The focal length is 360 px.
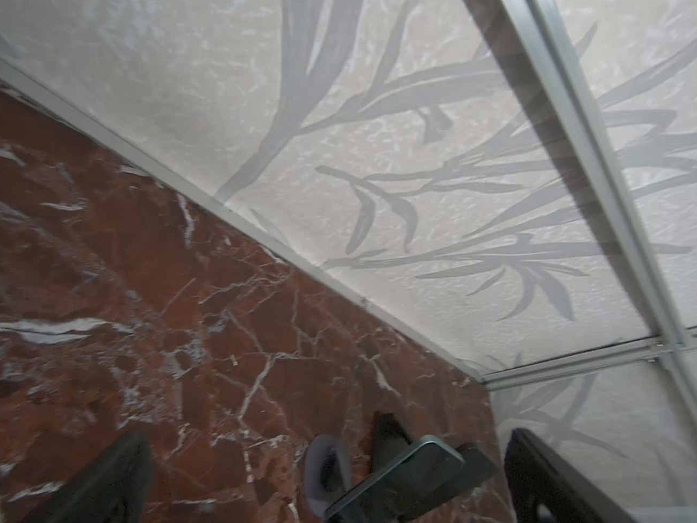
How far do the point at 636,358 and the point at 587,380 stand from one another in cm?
10.3

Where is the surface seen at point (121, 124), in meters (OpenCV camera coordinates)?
(-0.266, -0.150, 0.400)

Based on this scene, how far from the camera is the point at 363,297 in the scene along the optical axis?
26.90 inches

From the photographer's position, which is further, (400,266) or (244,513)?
(400,266)

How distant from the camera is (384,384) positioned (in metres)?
0.61

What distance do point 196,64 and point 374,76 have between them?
181mm

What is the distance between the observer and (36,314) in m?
0.28

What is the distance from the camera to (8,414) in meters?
0.25

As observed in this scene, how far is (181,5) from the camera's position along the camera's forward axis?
30.9 centimetres

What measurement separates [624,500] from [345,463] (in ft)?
2.00

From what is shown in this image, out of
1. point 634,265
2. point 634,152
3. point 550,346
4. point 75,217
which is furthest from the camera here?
point 550,346

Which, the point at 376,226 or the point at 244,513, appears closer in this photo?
the point at 244,513

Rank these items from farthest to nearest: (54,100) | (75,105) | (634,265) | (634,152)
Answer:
(634,265), (634,152), (75,105), (54,100)

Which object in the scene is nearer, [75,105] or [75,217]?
[75,217]

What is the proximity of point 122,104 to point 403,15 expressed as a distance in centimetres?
31.0

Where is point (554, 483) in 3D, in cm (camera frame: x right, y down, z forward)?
(4.2, 4.3, 8.0)

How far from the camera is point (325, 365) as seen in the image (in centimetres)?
52.0

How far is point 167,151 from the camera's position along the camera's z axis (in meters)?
0.43

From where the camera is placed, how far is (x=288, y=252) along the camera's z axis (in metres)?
0.56

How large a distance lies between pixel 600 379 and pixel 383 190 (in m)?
0.69

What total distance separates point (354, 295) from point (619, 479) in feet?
2.04

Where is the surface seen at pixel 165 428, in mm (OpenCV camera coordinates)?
(-169, 143, 330)

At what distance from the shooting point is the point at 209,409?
36.8 cm
